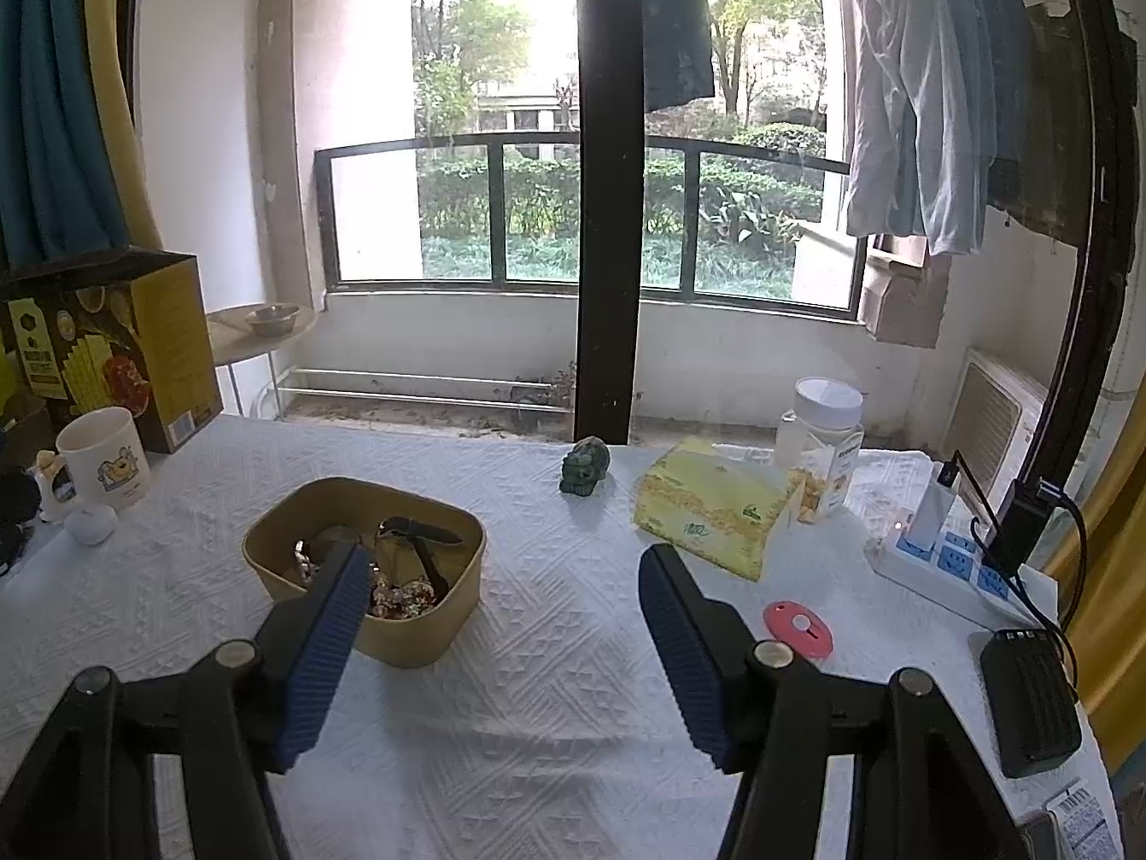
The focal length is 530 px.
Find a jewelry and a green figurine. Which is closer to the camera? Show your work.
Jewelry: pixel (399, 593), depth ≈ 34.0 cm
Green figurine: pixel (583, 468), depth ≈ 45.9 cm
Depths: 34.0 < 45.9
Closer: jewelry
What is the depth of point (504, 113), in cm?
180.7
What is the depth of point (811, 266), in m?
1.81
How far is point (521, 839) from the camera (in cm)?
19.9
